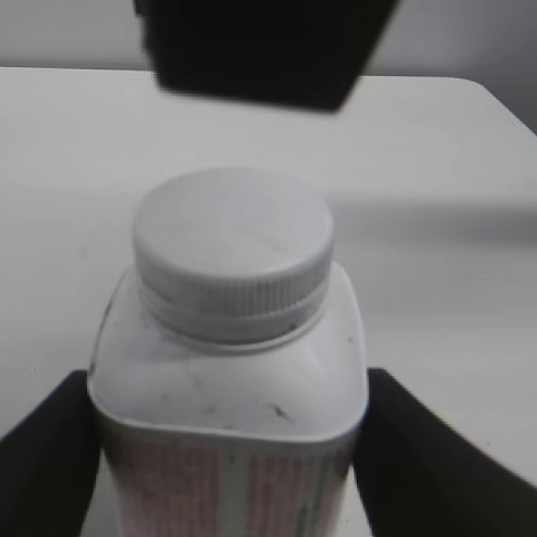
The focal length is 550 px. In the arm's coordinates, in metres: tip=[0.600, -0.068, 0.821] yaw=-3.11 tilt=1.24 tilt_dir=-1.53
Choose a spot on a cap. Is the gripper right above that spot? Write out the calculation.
Cap: at (234, 241)
Where the gripper would land: (225, 395)
Gap right in the image ≈ 0.002 m
Gap up in the image ≈ 0.002 m
Image right, in the arm's axes = (cos(yaw), sin(yaw)) = (cos(-3.11), sin(-3.11)) = (-1.000, -0.032)
Image up, in the arm's axes = (-sin(yaw), cos(yaw)) = (0.032, -1.000)
Move = gap right · image right + gap up · image up = 0.002 · (-1.000, -0.032) + 0.002 · (0.032, -1.000) = (-0.002, -0.002) m
New position = tip + move = (0.600, -0.068) + (-0.002, -0.002) = (0.598, -0.070) m
Length of the move = √((-0.002)² + (-0.002)²) = 0.003 m
Lined up (within 0.02 m)? 0.003 < 0.02, so yes
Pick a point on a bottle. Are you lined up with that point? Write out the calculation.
Bottle: at (225, 449)
Where the gripper would land: (225, 395)
Gap right in the image ≈ -0.001 m
Gap up in the image ≈ -0.019 m
Image right, in the arm's axes = (cos(yaw), sin(yaw)) = (cos(-3.11), sin(-3.11)) = (-1.000, -0.032)
Image up, in the arm's axes = (-sin(yaw), cos(yaw)) = (0.032, -1.000)
Move = gap right · image right + gap up · image up = -0.001 · (-1.000, -0.032) + (-0.019) · (0.032, -1.000) = (0.000, 0.019) m
New position = tip + move = (0.600, -0.068) + (0.000, 0.019) = (0.600, -0.049) m
Length of the move = √(0.000² + 0.019²) = 0.019 m
Lined up (within 0.02 m)? 0.019 < 0.02, so yes
